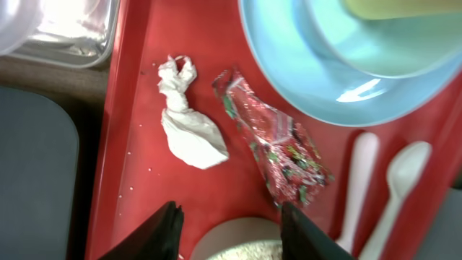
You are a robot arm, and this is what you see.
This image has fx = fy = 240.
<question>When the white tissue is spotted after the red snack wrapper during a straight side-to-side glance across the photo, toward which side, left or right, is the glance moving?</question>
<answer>left</answer>
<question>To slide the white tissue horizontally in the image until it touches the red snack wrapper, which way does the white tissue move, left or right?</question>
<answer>right</answer>
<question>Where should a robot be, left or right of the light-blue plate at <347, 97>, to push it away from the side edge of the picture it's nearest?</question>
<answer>right</answer>
